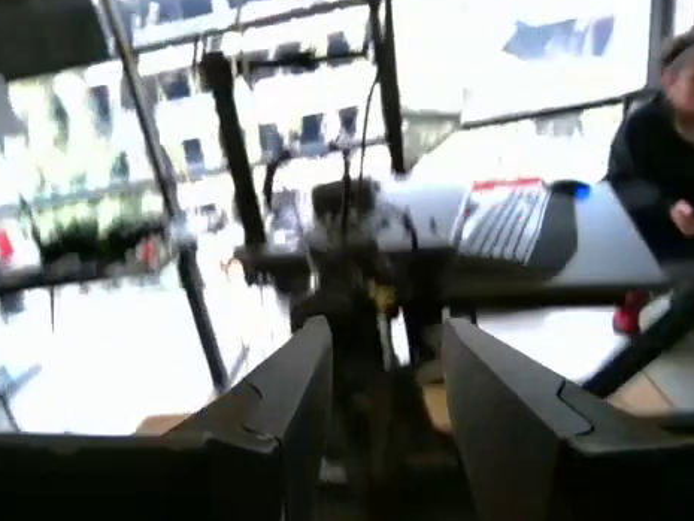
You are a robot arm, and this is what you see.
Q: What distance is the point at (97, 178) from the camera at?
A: around 126.2 in
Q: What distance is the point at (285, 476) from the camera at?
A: around 2.4 in
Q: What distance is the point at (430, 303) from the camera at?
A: around 33.8 in
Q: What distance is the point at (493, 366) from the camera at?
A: around 3.1 in
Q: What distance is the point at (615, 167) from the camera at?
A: around 75.5 in
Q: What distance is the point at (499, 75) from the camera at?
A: around 117.6 in
